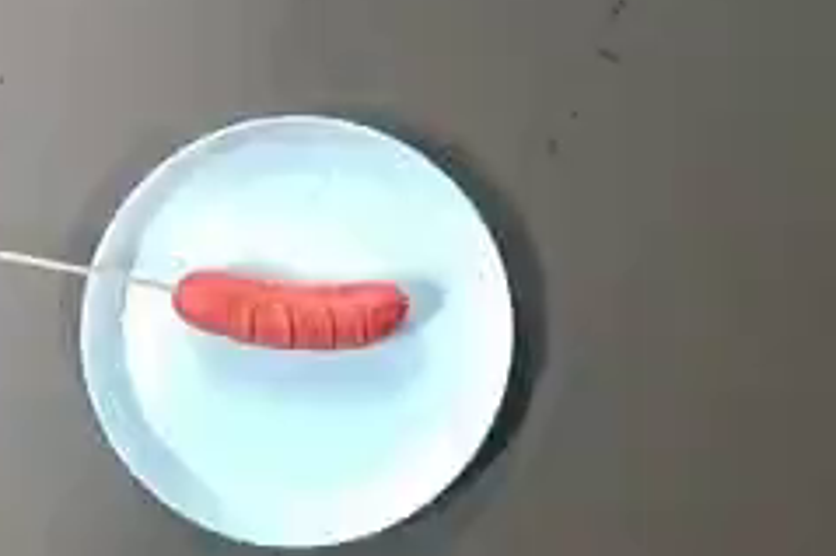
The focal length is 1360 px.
Is the width of the plate located at (278, 449) greater than 10 inches? Reply YES or NO. NO
Identify the direction, left or right, in which the plate located at (278, 449) must move to be horizontally centred in the picture. right
Which direction must the sausage be moved, horizontally, to be centred in the photograph? right
In the image, should the plate located at (278, 449) move up or down to reach the sausage? up
